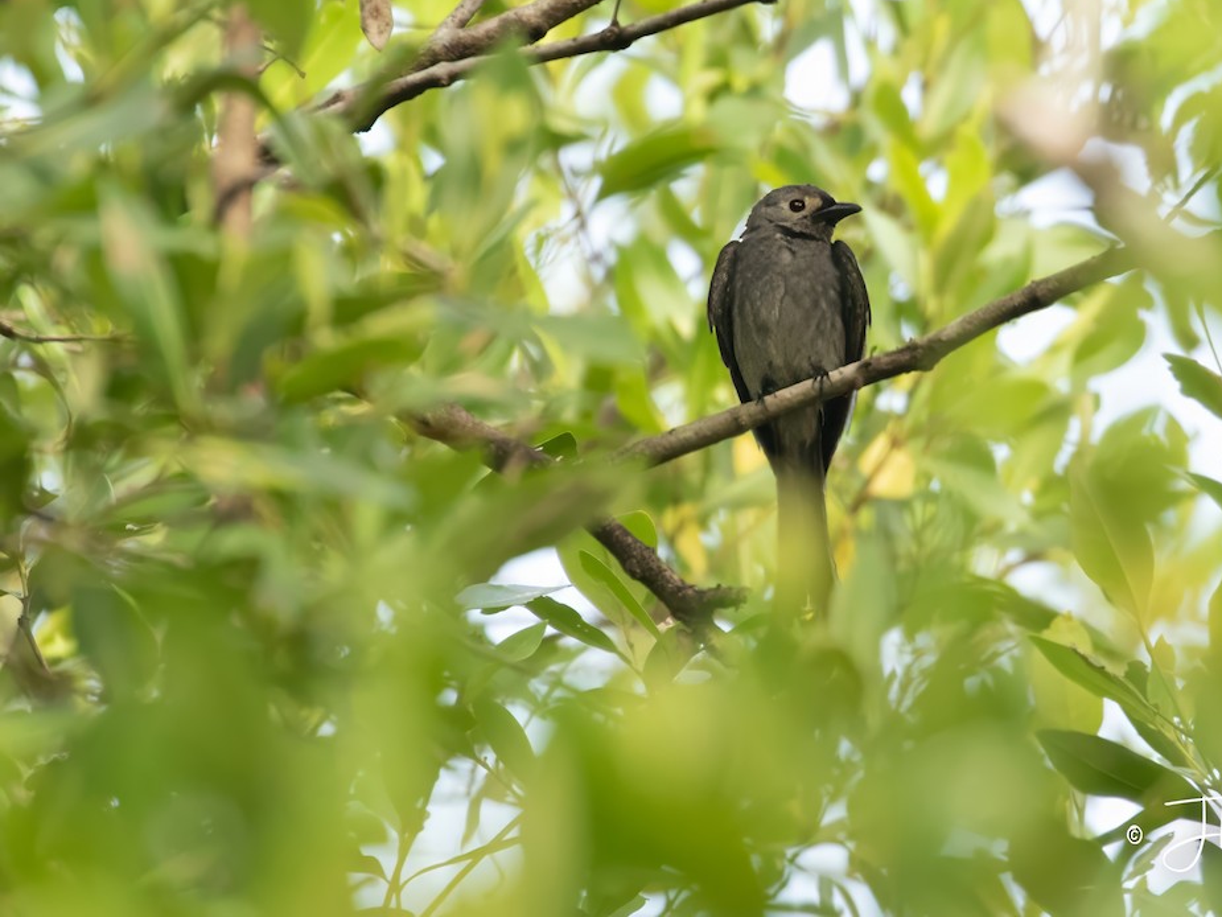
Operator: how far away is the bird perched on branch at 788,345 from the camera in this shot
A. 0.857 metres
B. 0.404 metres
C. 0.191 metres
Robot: A. 0.857 metres
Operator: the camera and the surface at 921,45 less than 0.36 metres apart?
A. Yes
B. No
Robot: B. No
